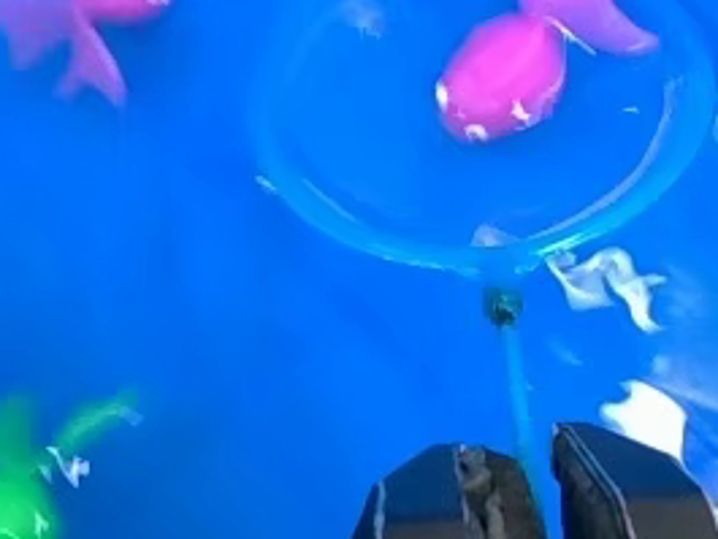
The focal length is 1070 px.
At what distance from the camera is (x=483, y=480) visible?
80 mm

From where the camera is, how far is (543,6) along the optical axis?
0.184m

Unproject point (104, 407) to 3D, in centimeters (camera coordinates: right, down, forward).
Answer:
(-4.0, 2.2, 16.8)

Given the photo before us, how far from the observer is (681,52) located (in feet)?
0.591

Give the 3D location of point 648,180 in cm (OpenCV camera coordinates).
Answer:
(4.7, -1.4, 17.2)

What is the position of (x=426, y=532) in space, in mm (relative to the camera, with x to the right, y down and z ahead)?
(5, 18, 72)

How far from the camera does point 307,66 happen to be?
189mm

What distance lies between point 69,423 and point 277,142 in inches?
2.27

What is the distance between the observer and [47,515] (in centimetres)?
15.7

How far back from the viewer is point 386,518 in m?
0.075

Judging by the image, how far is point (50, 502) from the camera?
16.0cm

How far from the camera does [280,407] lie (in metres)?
0.166

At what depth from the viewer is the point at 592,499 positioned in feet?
0.244
